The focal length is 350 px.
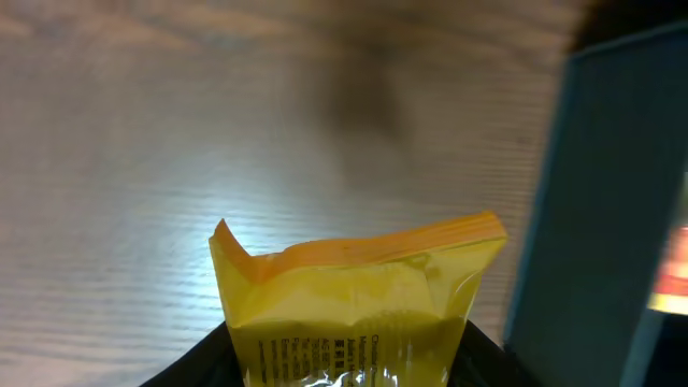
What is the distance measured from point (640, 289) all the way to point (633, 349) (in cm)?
2.5

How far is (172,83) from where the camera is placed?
173mm

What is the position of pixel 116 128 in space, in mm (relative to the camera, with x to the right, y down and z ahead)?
(-116, -33, 175)

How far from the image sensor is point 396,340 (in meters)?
0.07

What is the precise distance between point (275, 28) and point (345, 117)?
0.06 metres

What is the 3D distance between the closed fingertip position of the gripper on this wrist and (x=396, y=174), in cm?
11.1

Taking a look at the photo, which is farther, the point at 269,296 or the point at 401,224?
the point at 401,224

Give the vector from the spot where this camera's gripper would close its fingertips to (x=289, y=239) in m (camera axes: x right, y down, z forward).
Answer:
(-0.031, -0.008, 0.101)

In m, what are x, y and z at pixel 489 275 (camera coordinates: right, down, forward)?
(0.087, 0.050, 0.212)

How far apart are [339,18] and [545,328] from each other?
196 millimetres

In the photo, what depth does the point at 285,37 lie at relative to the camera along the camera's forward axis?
0.17 metres

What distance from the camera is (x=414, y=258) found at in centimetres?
6.9

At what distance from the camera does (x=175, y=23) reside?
0.547ft

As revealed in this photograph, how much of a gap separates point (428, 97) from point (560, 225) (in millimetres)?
97

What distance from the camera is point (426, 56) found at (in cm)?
18.0

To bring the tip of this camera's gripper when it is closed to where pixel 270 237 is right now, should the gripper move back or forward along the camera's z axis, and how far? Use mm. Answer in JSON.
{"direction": "forward", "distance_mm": 99}

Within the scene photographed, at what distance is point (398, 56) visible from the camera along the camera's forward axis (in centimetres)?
17.9

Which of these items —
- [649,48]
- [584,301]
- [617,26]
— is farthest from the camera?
[617,26]

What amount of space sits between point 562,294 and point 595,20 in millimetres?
145

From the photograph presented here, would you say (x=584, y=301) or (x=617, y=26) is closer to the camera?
(x=584, y=301)

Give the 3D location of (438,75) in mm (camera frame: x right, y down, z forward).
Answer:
(48, -62, 183)

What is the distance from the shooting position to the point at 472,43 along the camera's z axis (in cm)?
18.1

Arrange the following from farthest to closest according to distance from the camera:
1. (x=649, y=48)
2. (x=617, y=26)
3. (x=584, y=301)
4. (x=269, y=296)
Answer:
(x=617, y=26)
(x=584, y=301)
(x=649, y=48)
(x=269, y=296)

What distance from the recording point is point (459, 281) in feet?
0.23

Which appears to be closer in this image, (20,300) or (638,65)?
(638,65)

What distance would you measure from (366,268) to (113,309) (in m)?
0.19

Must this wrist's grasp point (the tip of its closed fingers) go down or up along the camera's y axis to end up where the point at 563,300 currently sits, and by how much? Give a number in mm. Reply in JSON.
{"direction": "down", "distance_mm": 20}
